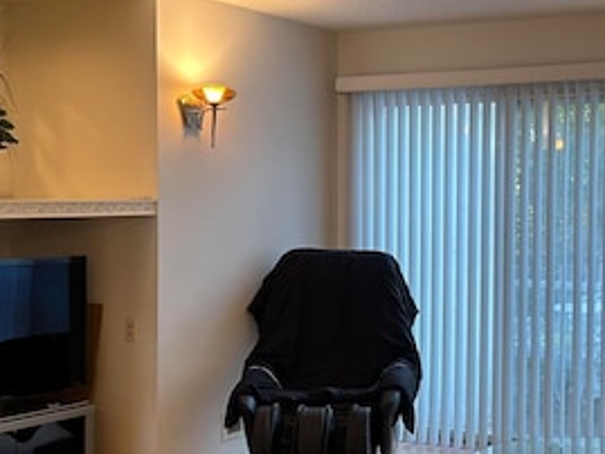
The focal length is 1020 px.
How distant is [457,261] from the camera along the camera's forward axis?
5.91 meters

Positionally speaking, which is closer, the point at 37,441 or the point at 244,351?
the point at 37,441

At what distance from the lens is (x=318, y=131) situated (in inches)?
249

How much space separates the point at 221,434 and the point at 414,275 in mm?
1454

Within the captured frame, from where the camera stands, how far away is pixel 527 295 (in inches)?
222

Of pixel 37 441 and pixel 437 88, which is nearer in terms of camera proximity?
pixel 37 441

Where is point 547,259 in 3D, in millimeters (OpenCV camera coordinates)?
(1370, 182, 5571)

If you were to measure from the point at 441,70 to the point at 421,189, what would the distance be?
714 mm

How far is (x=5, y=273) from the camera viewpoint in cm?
497

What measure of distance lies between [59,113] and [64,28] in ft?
1.49

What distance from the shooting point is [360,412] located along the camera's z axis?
4.86 metres

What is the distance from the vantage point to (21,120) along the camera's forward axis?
590 cm

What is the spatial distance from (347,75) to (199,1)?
1.21m

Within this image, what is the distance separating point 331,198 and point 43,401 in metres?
2.16

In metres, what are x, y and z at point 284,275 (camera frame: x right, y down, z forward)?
(-0.09, 0.27, 5.77)

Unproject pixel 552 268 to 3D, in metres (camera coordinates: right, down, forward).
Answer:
(1.39, 0.23, 5.56)

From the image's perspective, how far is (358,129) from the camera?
635cm

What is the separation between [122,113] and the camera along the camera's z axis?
5.45 metres

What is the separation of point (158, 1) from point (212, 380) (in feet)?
6.65

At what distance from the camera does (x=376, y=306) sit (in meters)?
5.53
